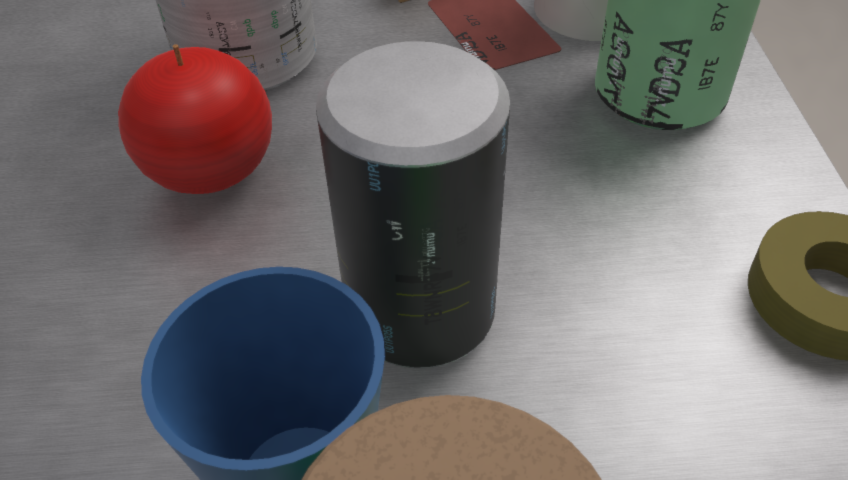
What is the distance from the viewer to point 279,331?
0.286 metres

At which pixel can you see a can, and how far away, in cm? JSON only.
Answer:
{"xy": [418, 193], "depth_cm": 26.4}

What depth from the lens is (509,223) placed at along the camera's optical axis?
15.72 inches

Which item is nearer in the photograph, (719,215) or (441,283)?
(441,283)

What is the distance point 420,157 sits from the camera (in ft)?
0.835

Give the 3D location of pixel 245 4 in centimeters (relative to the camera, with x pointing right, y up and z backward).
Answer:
(-9.4, 12.4, -42.7)

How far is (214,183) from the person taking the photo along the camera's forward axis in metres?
0.391

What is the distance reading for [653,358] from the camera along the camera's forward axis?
13.56 inches

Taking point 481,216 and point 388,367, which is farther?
point 388,367

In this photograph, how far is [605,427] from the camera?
12.71 inches

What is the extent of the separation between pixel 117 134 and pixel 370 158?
250 millimetres

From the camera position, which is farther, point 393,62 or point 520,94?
point 520,94

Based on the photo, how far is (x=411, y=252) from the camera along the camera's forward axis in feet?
0.934

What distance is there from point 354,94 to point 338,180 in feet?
0.096

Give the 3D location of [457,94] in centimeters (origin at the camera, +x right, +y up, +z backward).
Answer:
(1.1, 4.9, -27.2)

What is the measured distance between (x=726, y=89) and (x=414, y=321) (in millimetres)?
229

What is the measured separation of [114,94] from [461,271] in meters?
0.281

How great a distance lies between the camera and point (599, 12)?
0.488 meters
